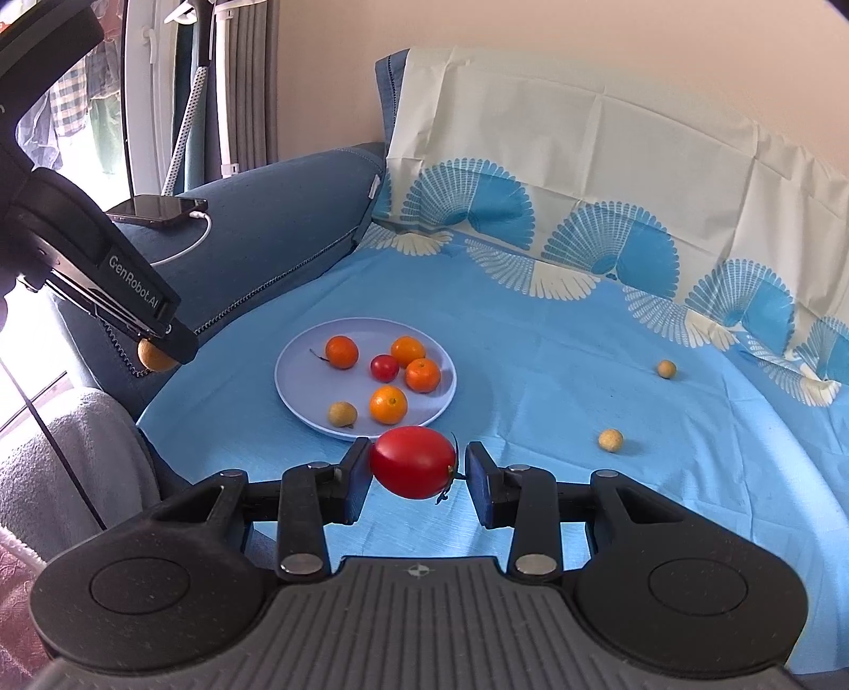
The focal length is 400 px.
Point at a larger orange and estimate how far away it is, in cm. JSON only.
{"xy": [387, 406], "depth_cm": 37.1}
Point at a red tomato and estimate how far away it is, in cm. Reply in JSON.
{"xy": [414, 460], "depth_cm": 12.3}
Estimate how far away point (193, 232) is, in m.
0.388
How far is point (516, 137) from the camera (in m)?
0.623
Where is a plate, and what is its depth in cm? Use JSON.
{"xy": [308, 381], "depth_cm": 41.5}
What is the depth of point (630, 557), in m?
0.054
